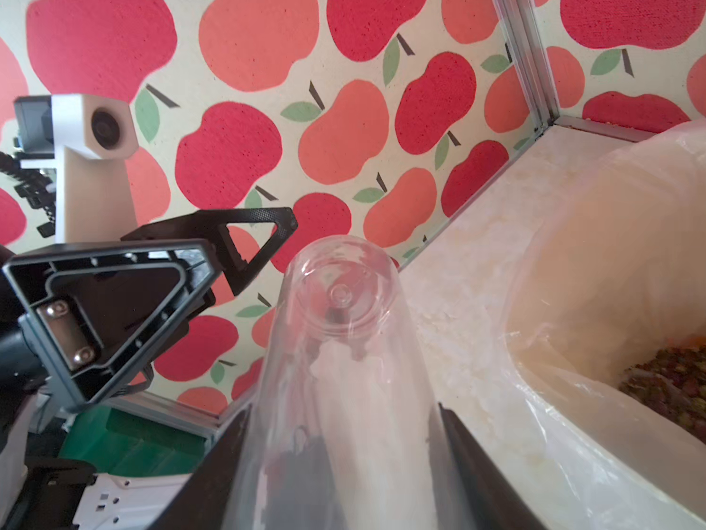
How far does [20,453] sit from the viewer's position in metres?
0.224

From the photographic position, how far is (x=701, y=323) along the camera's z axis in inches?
11.73

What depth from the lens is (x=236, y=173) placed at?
531mm

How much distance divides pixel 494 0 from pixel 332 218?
451mm

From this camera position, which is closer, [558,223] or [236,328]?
[558,223]

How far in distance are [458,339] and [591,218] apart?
1.102 feet

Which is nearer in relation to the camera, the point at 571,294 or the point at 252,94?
the point at 571,294

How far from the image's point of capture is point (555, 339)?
0.220m

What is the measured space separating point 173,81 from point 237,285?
15.34 inches

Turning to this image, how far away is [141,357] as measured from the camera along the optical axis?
12.3 centimetres

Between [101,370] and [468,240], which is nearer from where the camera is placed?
[101,370]

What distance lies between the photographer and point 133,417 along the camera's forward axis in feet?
2.263

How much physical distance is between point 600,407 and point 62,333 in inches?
9.85

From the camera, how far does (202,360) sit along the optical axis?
70.8 cm

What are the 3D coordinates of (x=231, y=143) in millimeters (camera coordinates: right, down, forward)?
(-199, -187, 504)

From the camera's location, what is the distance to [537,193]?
1.915 feet

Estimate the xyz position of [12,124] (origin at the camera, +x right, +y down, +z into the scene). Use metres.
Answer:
(-0.459, -0.176, 0.403)

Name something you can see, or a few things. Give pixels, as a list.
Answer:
- clear jar (344, 357)
